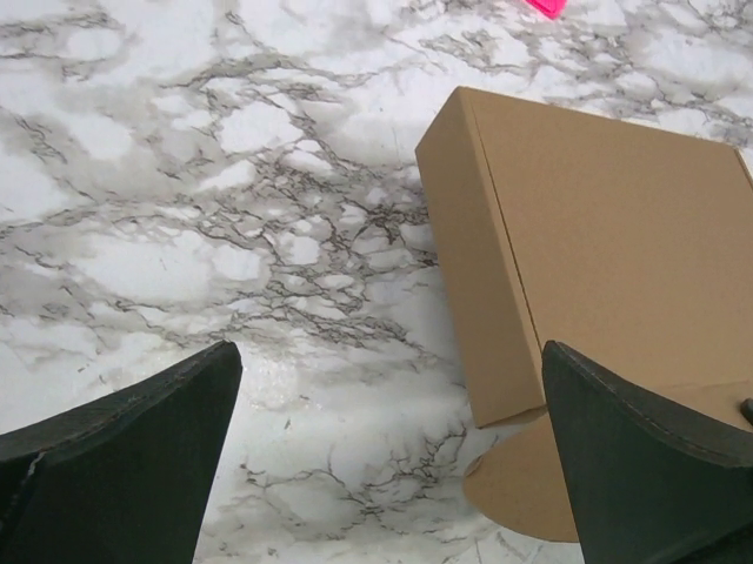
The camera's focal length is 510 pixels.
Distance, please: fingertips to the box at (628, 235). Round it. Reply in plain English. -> Measured at the fingertips, my distance to the box at (628, 235) is 0.21 m.
